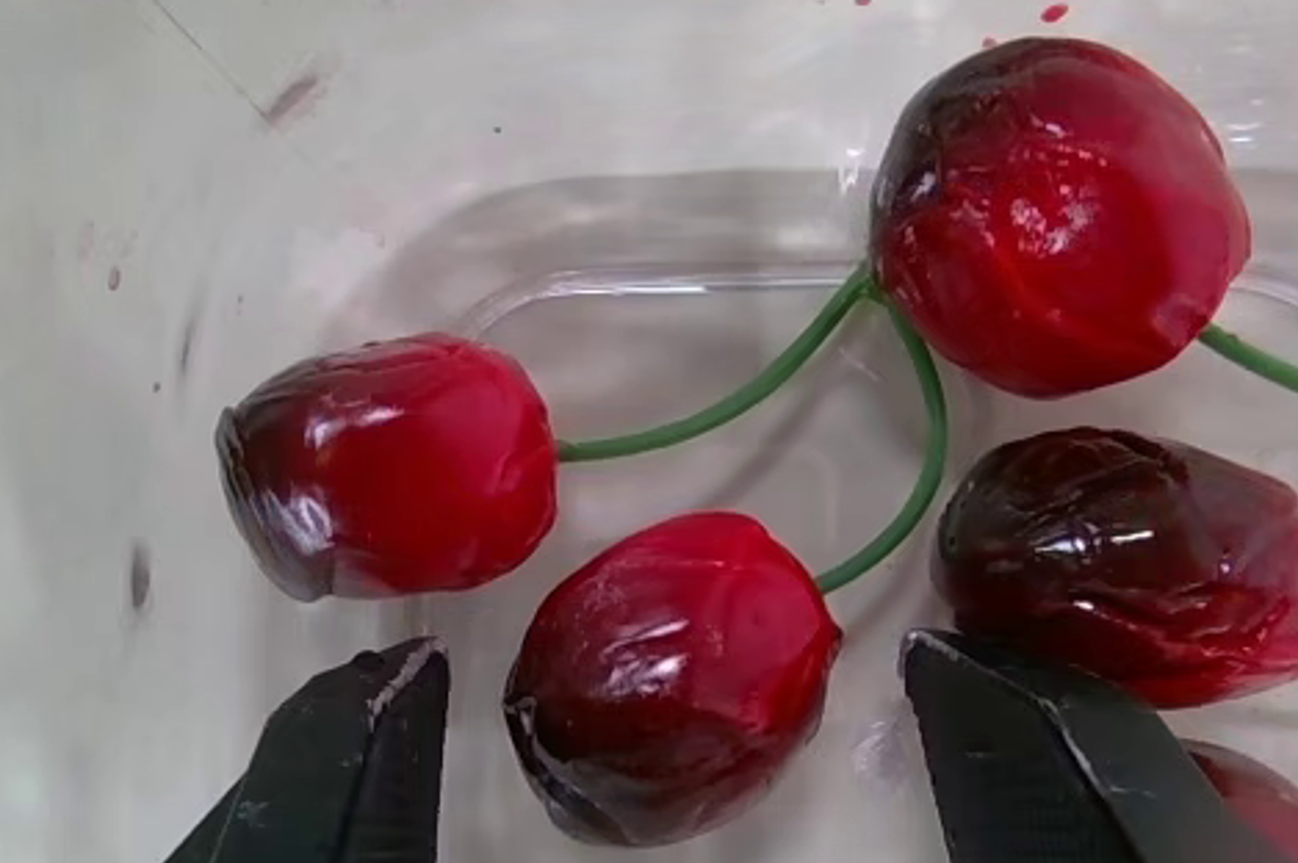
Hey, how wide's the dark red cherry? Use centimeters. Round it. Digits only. 3
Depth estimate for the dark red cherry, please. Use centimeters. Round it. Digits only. 9
